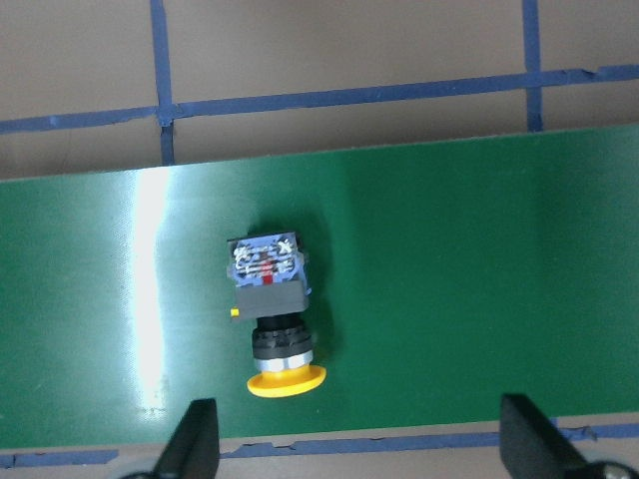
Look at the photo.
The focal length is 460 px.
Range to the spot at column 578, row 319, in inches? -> 9.5 in
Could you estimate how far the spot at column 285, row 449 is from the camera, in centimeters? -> 33.0 cm
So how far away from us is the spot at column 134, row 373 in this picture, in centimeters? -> 25.3 cm
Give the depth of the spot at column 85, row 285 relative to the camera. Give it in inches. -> 9.9 in
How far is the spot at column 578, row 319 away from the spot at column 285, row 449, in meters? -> 0.212 m
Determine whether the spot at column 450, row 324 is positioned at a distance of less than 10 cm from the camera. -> No
